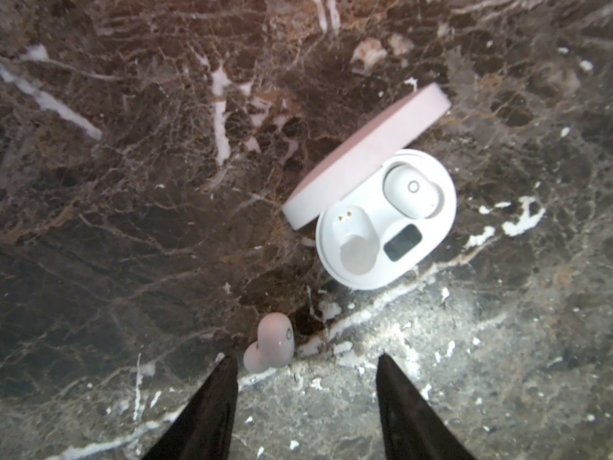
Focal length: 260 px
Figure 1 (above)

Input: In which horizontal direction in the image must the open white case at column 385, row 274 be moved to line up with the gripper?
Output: Left
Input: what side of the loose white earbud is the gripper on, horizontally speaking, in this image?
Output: Right
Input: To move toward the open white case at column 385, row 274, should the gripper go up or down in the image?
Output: Up
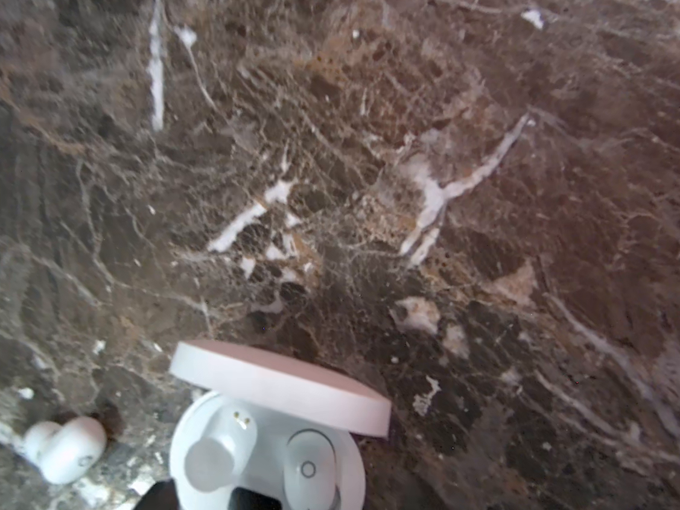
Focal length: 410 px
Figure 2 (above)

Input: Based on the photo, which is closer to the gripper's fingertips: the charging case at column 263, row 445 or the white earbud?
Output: The charging case
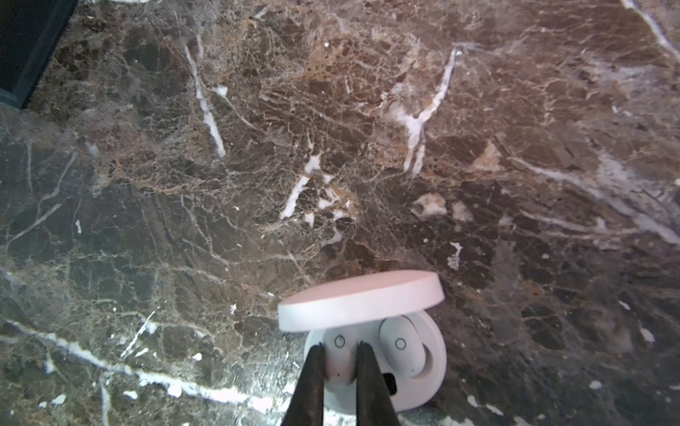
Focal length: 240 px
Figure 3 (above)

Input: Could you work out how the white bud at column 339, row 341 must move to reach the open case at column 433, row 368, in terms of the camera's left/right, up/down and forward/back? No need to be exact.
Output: Right by 0.04 m / down by 0.01 m / forward by 0.01 m
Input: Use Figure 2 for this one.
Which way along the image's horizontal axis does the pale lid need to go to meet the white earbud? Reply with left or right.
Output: Left
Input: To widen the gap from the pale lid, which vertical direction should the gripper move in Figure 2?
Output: Down
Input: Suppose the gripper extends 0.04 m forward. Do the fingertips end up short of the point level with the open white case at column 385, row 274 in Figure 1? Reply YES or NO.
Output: NO
